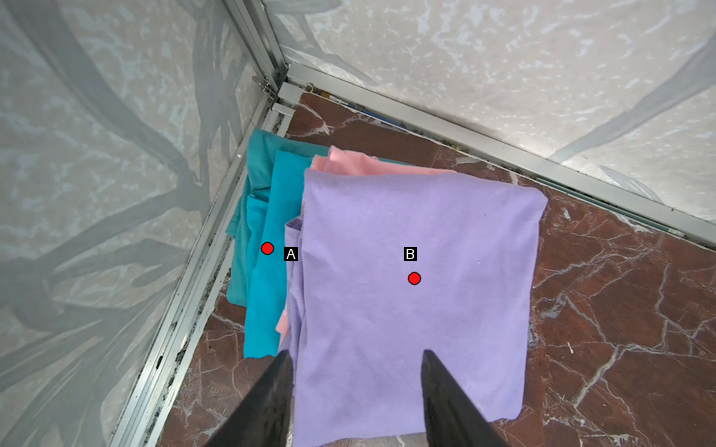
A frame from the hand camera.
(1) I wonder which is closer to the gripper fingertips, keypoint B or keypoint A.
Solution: Keypoint B.
